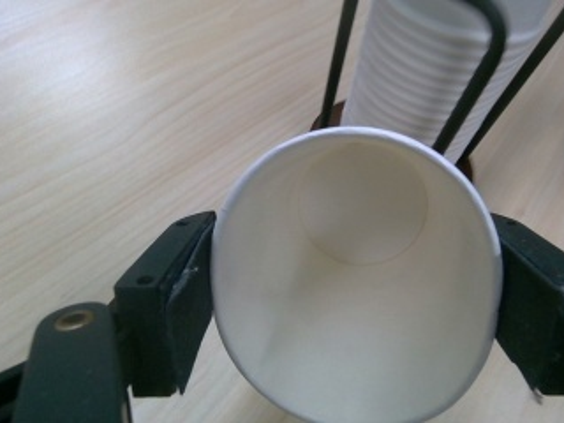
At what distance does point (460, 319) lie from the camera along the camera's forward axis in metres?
0.084

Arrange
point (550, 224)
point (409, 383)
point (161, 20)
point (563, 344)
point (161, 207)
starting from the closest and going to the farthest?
1. point (563, 344)
2. point (409, 383)
3. point (161, 207)
4. point (550, 224)
5. point (161, 20)

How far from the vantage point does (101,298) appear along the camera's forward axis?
183mm

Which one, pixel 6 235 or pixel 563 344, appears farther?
pixel 6 235

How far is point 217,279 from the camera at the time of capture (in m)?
0.086

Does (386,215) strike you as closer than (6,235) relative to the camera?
Yes

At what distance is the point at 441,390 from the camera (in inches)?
3.03

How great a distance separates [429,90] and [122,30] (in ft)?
0.798

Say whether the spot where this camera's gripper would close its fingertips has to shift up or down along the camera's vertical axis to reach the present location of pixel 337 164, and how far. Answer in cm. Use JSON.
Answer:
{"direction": "up", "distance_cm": 2.1}

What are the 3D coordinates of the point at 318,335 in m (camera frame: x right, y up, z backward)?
(0.010, -0.032, -0.099)

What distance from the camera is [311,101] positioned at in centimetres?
27.4

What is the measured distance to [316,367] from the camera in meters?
0.092

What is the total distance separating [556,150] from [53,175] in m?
0.337

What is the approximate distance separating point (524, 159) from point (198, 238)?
26.8cm

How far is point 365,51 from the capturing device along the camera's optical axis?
0.572 ft

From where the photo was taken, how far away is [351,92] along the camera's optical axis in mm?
201

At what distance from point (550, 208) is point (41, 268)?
0.299 metres

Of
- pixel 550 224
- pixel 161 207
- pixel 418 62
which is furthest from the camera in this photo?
pixel 550 224

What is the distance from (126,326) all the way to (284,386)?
0.039m

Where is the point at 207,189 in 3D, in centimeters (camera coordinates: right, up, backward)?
(-4.2, 1.3, -22.2)

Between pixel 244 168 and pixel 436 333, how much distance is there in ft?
0.548

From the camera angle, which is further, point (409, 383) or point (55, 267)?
point (55, 267)

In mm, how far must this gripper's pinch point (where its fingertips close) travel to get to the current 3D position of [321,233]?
16

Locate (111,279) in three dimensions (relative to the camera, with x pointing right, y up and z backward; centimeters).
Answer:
(-8.1, -3.3, -18.8)

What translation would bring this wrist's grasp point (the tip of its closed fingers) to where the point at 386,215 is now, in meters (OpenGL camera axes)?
(0.016, 0.006, -0.006)

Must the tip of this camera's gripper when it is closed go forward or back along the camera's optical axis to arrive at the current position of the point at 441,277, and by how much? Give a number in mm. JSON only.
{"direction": "back", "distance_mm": 17}

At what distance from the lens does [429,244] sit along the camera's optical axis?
0.108 metres
